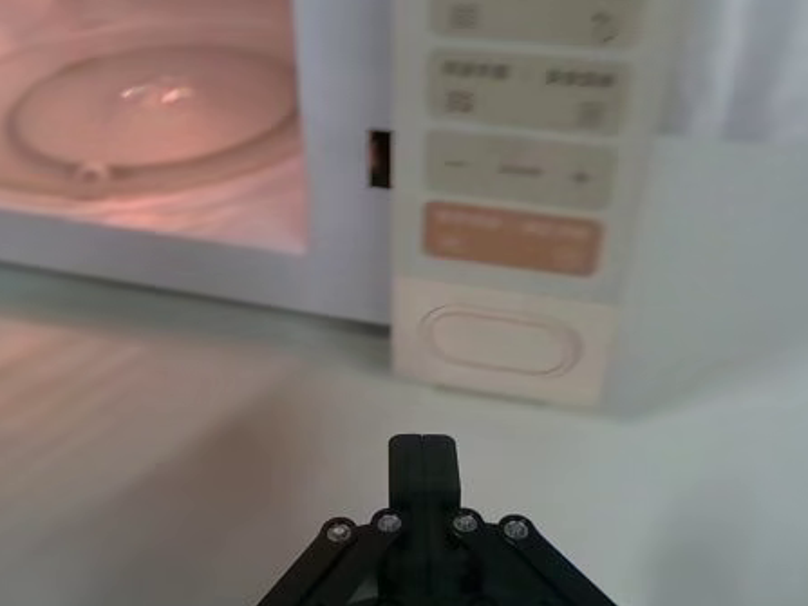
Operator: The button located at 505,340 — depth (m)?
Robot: 0.261
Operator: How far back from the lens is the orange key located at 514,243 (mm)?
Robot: 238
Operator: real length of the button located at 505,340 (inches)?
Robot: 2.3
